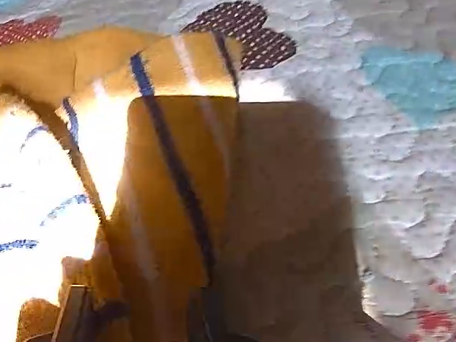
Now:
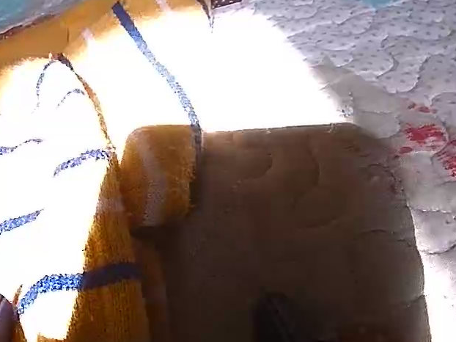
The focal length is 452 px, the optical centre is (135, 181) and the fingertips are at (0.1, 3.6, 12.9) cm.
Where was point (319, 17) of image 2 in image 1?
[357, 123]
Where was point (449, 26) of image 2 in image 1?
out of view
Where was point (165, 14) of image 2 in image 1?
[191, 87]
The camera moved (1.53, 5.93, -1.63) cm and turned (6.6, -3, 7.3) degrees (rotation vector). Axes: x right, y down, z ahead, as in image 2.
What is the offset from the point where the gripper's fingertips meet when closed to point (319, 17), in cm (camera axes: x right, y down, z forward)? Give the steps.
Same point in image 1: (357, 123)
Lens distortion: too large to triangulate
Depth by eye ≈ 18.8 cm
Right of the camera ≈ 8.6 cm
Down from the camera ≈ -7.6 cm
Offset = (right, down, depth) - fingertips = (8.6, -7.6, 18.8) - (0.1, 3.6, 12.9) = (8.5, -11.2, 5.9) cm
Would the fingertips close on that exact spot? no
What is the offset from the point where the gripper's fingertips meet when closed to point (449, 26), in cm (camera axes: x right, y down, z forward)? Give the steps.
Same point in image 1: out of view, so can't triangulate
Depth by eye ≈ 14.5 cm
Right of the camera ≈ 13.0 cm
Down from the camera ≈ -6.4 cm
Offset = (right, down, depth) - fingertips = (13.0, -6.4, 14.5) - (0.1, 3.6, 12.9) = (12.9, -10.0, 1.6) cm
Would the fingertips close on that exact spot? no
